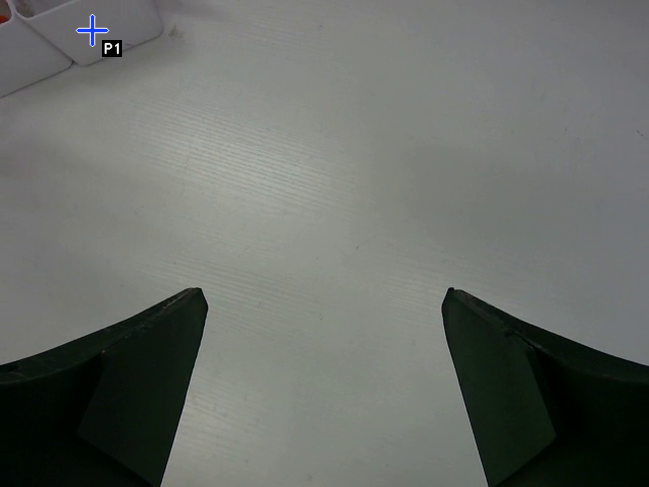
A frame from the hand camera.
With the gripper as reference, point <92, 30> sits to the left.
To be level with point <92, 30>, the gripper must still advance 29 cm.
